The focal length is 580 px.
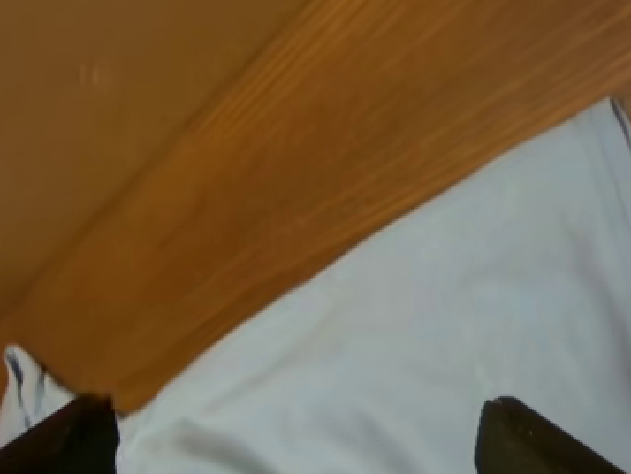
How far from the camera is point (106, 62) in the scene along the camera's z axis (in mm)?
381

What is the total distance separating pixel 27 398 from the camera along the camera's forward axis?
1.894 ft

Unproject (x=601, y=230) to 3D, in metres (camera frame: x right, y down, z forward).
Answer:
(0.115, -0.003, 0.234)

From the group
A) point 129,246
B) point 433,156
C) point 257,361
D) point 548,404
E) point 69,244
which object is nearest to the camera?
point 548,404

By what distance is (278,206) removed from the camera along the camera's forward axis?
14.42 inches

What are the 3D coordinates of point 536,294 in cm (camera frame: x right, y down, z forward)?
(9.4, 2.4, 24.9)

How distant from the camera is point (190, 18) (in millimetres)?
368

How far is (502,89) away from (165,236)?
282 millimetres

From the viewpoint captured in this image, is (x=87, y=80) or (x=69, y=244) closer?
(x=87, y=80)

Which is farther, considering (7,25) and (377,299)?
(7,25)

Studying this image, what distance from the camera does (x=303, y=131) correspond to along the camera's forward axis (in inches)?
14.19

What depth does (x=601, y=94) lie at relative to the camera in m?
0.24

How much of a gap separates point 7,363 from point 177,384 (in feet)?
1.05

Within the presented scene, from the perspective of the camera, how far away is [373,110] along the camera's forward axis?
323 millimetres

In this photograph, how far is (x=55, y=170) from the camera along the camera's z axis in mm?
465

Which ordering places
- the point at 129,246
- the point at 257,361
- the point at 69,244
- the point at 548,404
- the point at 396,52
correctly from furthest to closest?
1. the point at 69,244
2. the point at 129,246
3. the point at 257,361
4. the point at 396,52
5. the point at 548,404

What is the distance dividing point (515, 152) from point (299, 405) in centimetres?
18.0

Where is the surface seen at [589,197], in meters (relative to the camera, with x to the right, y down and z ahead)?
(0.113, -0.017, 0.239)

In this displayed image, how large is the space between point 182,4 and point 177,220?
16.1cm

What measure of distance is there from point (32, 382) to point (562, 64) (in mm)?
555

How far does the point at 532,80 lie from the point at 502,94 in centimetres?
1.5

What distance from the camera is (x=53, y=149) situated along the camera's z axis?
1.448 feet

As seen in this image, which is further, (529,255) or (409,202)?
(409,202)
